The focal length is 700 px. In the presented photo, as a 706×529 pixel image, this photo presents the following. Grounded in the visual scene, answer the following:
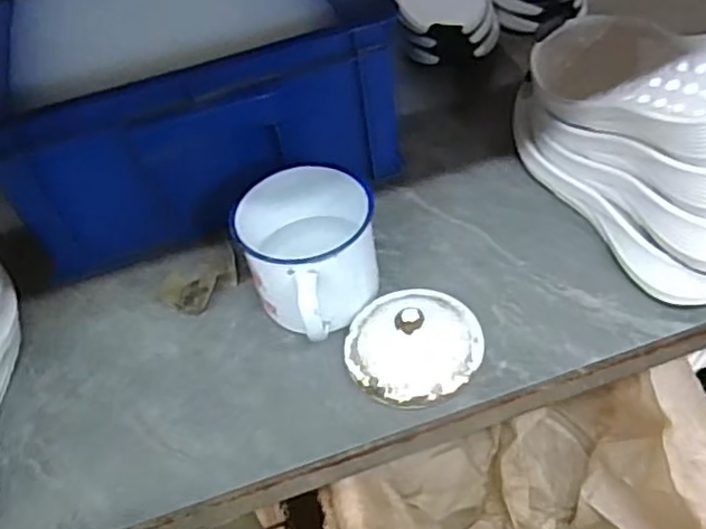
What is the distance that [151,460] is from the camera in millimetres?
509

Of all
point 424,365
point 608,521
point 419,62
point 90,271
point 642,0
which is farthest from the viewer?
point 608,521

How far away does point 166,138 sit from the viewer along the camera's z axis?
0.57 meters

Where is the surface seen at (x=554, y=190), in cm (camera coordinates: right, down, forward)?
(18.1, -6.6, 61.7)

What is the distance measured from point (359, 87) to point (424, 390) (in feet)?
0.84

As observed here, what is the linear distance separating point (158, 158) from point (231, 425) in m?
0.23

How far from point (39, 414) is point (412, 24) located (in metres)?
0.51

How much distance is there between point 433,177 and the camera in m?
0.67

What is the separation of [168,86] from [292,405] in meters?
0.26

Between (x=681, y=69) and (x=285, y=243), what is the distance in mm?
335

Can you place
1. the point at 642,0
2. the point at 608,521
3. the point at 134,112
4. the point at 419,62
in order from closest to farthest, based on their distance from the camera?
the point at 134,112, the point at 419,62, the point at 642,0, the point at 608,521

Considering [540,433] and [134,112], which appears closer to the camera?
[134,112]

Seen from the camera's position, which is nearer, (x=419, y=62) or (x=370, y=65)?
(x=370, y=65)

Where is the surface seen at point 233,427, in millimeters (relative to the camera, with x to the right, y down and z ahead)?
(-88, 120, 516)

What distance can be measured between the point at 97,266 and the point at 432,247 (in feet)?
0.98

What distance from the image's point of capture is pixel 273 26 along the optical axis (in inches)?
30.11

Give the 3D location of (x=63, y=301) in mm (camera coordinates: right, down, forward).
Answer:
(-254, 32, 622)

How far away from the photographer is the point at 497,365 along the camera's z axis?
51.7 centimetres

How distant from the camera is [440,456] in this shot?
3.771ft

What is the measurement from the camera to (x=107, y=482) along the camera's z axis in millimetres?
502

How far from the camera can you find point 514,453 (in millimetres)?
1110

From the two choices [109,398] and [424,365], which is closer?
[424,365]

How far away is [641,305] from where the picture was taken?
53.2 cm
